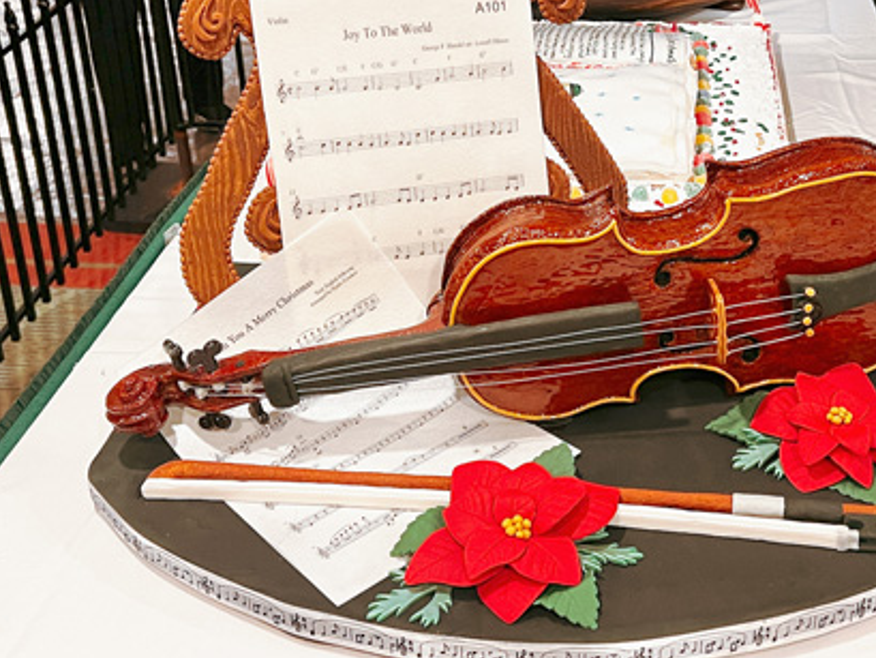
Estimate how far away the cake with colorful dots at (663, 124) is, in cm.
161.9
